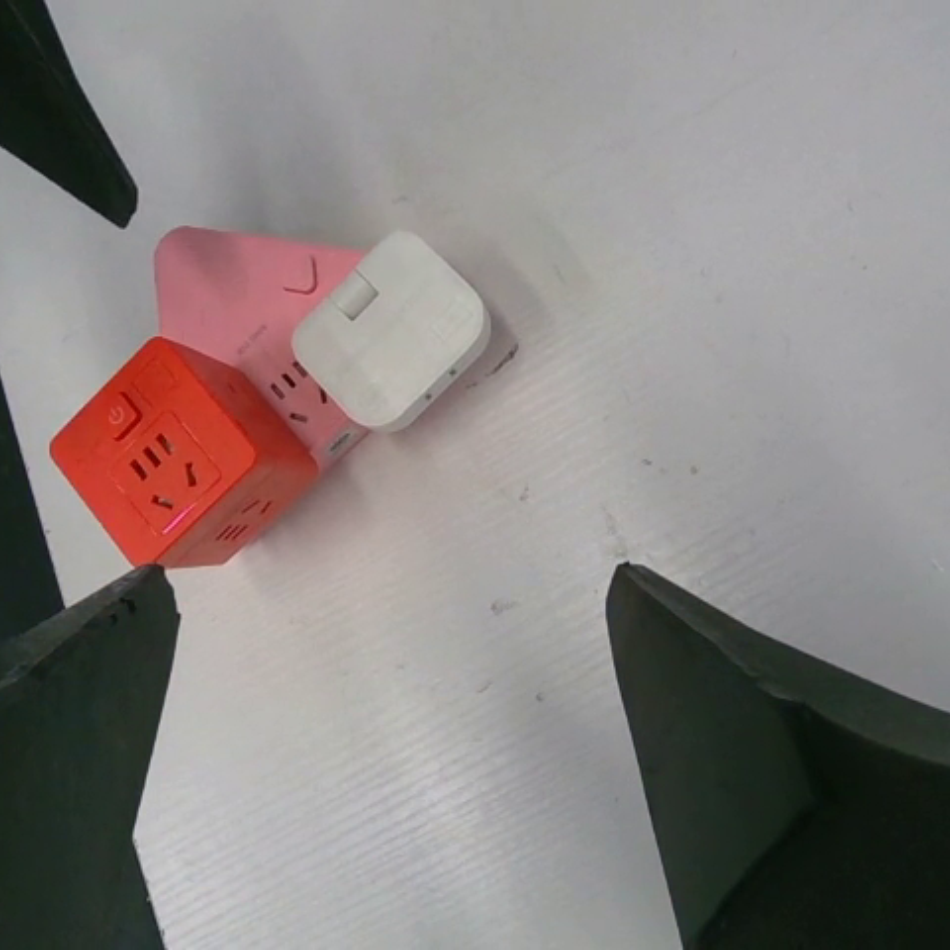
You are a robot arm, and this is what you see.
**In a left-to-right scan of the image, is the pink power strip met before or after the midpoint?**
before

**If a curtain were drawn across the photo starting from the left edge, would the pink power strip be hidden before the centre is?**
yes

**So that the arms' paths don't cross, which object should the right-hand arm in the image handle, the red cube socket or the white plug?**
the white plug

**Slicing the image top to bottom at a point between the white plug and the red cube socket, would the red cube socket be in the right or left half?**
left

